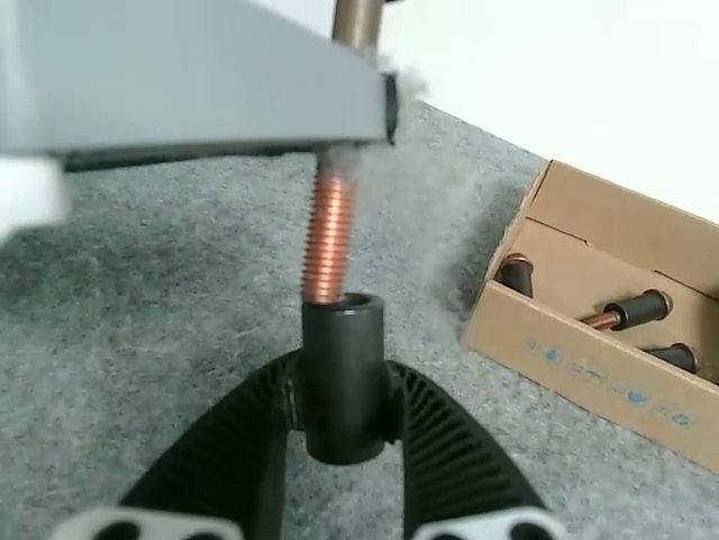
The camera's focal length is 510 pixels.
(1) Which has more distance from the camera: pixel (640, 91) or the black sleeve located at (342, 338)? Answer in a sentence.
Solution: Of the black sleeve located at (342, 338) and pixel (640, 91), the one sitting further away is pixel (640, 91).
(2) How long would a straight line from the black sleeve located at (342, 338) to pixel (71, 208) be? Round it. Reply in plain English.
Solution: Straight-line distance, the black sleeve located at (342, 338) to pixel (71, 208): 0.28 metres.
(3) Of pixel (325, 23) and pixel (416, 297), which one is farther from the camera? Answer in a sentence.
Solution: Between pixel (416, 297) and pixel (325, 23), the greater distance from the camera belongs to pixel (325, 23).
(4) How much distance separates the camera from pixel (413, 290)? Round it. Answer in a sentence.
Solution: From the look of it, pixel (413, 290) is 0.32 metres from the camera.
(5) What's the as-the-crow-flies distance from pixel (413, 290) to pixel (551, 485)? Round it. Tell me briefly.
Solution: distance from pixel (413, 290) to pixel (551, 485) is roughly 0.13 metres
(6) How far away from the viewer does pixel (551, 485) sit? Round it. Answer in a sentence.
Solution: Relative to the camera, pixel (551, 485) sits at a depth of 0.24 metres.
